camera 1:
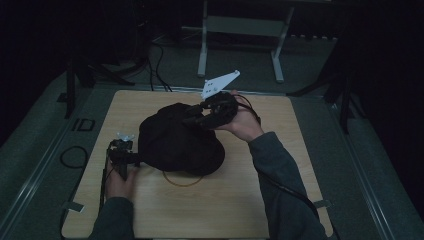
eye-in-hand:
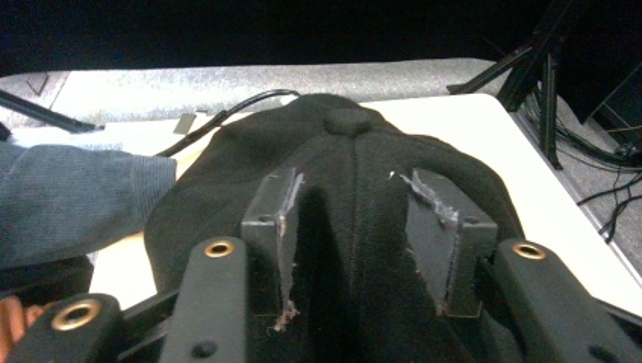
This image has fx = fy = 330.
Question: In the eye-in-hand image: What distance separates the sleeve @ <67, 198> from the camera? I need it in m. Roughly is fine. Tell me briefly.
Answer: 0.33 meters from the camera.

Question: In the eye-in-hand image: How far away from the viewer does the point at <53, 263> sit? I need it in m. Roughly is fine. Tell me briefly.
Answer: 0.44 meters.

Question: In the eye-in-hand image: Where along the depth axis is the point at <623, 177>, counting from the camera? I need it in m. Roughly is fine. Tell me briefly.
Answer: Maybe 1.28 meters.

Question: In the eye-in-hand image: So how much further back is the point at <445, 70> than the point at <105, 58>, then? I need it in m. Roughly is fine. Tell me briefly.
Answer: Around 0.27 meters, I think.

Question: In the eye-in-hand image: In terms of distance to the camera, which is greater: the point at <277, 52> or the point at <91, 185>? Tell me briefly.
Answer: The point at <277, 52> is further away.

